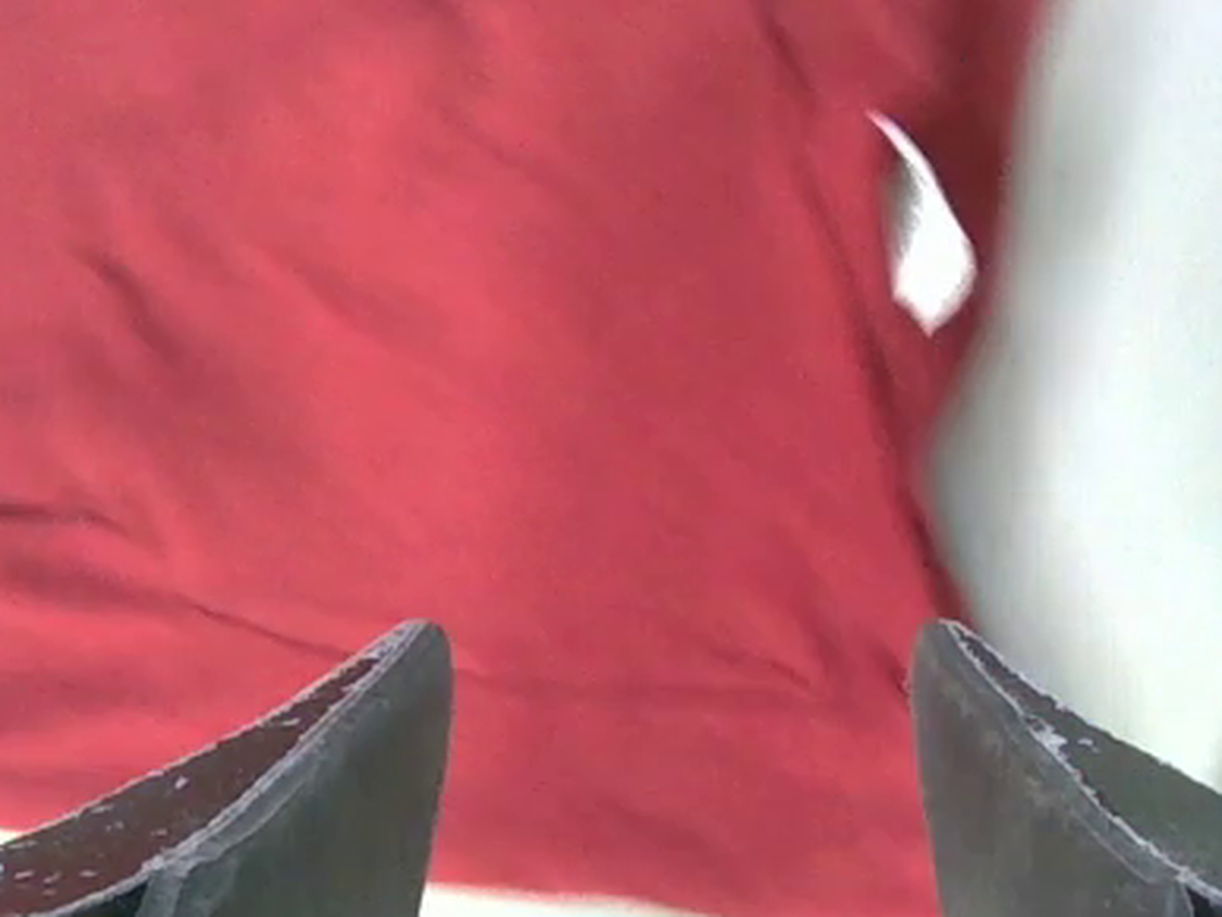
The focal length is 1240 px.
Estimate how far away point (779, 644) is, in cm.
27.8
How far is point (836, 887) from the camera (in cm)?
28.1
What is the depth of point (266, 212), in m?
0.293
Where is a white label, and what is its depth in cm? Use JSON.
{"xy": [924, 244], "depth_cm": 25.9}
